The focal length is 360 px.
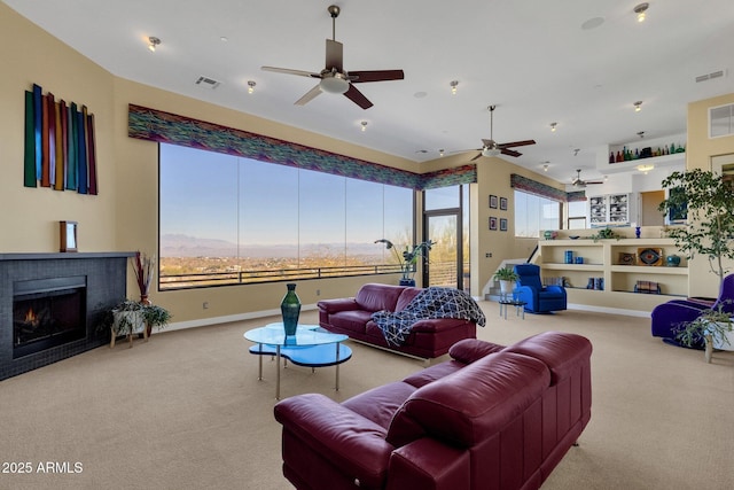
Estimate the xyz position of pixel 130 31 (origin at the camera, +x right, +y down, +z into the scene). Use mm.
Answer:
(-2494, -2246, 3750)

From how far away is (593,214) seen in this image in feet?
35.7

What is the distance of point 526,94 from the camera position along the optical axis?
5.30 m

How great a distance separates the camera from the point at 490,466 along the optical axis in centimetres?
123

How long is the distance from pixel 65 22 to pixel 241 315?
424 centimetres

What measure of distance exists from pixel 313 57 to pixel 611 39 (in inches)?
131

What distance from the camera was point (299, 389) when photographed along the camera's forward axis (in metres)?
3.11

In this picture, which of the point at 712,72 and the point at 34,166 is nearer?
the point at 34,166

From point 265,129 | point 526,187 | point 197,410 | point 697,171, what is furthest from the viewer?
point 526,187

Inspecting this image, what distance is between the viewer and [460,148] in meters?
8.13

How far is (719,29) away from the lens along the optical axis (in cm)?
369

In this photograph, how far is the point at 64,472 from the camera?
6.51 ft

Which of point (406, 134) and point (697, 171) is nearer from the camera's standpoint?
point (697, 171)

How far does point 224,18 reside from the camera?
3.54m

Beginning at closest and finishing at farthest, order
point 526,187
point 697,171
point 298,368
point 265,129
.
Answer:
point 298,368 → point 697,171 → point 265,129 → point 526,187

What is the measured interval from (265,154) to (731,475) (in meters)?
6.32

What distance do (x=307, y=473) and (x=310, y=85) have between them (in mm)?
4721

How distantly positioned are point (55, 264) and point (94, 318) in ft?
2.77

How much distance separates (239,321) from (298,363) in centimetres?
323

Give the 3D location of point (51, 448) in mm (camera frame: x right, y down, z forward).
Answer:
(-1955, 1256, 2203)

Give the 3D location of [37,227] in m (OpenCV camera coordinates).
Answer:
(-3.46, -0.18, 3.74)

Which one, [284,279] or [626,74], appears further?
[284,279]

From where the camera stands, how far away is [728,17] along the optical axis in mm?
3510
